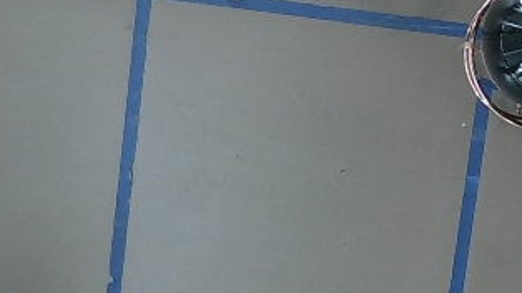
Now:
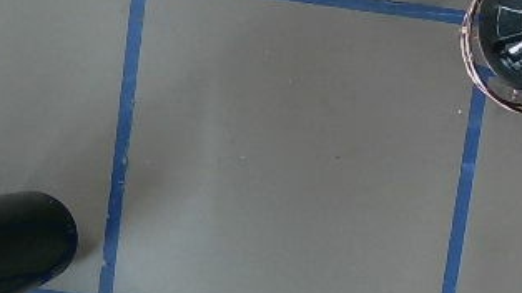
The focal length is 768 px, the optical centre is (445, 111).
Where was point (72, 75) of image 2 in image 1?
[77, 92]
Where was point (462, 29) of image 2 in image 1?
[466, 43]
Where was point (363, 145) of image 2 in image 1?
[367, 159]
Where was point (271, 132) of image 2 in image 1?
[276, 147]
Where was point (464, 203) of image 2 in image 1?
[469, 216]
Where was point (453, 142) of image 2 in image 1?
[457, 155]
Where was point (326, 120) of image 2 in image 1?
[330, 135]
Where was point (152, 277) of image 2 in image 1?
[157, 292]
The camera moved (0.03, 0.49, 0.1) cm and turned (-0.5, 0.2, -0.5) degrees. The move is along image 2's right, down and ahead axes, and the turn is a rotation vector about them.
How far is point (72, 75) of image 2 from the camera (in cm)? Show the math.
Match in image 1: (77, 92)
Lens distortion: small
Without the rotation = (77, 92) rotated by (0.5, -0.2, 0.5) degrees = (74, 82)
Parallax in y = 82 - 75 = 7 px, too small to triangulate
Depth ≈ 53.9 cm
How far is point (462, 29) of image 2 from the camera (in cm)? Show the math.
Match in image 1: (466, 43)
Lens distortion: small
Without the rotation = (466, 43) rotated by (0.5, -0.2, 0.5) degrees = (464, 36)
Parallax in y = 36 - 29 = 7 px, too small to triangulate
Depth ≈ 53.5 cm
